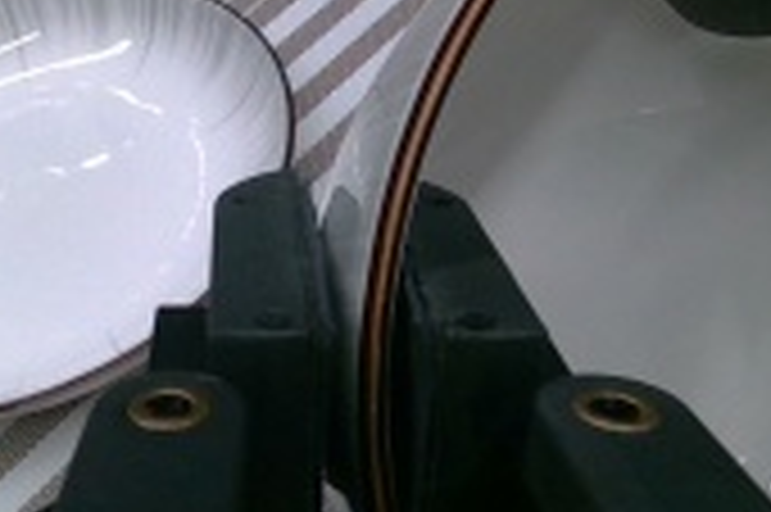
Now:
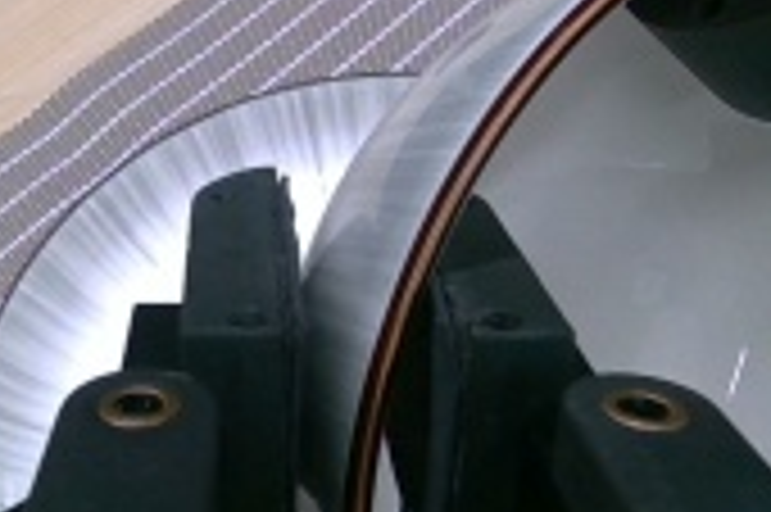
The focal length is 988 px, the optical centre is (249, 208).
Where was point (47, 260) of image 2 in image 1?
out of view
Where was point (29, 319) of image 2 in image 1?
out of view
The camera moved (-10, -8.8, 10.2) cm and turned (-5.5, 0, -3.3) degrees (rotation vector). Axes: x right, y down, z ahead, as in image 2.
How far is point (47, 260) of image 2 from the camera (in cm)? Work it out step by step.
Same point in image 1: out of view, so can't triangulate
Estimated depth ≈ 23.9 cm
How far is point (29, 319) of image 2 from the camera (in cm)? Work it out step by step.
Same point in image 1: out of view, so can't triangulate
Estimated depth ≈ 23.4 cm
